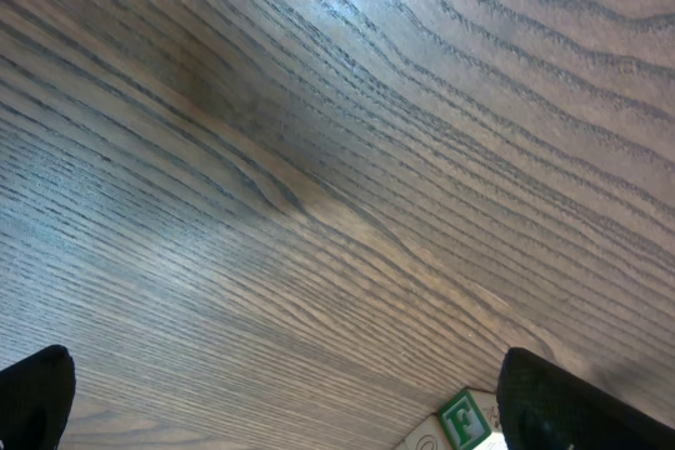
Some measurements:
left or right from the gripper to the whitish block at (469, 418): right
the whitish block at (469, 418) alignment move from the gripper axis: right: 0.112 meters and down: 0.135 meters
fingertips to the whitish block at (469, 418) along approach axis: 0.094 meters
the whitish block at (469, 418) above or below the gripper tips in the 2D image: below
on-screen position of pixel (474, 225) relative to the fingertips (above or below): above
